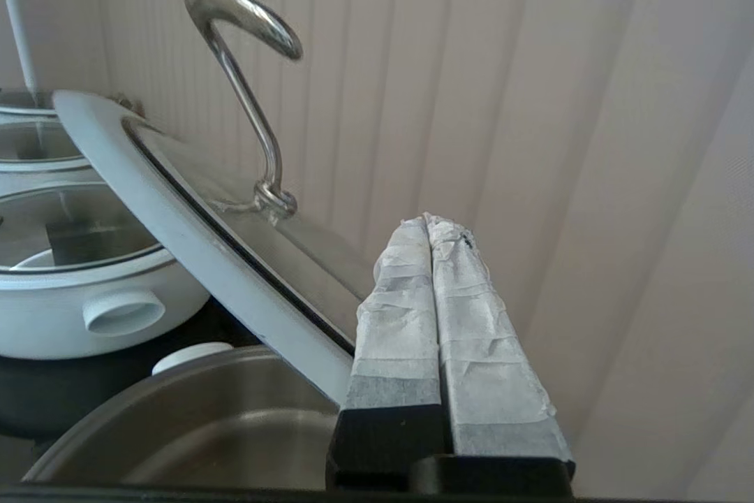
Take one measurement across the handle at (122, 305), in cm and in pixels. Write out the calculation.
True size ≈ 4.9 cm
Opposite edges: (121, 290), (126, 335)
Size in the image = √((126 - 121)² + (335 - 290)²) = 45 px
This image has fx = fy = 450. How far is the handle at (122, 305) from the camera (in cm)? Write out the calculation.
Depth = focal length × true size / size in the image = 450 × 4.9 / 45 = 49.0 cm
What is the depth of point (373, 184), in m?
0.472
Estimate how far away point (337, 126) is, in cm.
49.9
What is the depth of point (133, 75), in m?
1.084
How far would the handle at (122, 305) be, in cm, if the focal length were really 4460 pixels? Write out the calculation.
Depth = focal length × true size / size in the image = 4460 × 4.9 / 45 = 485.6 cm
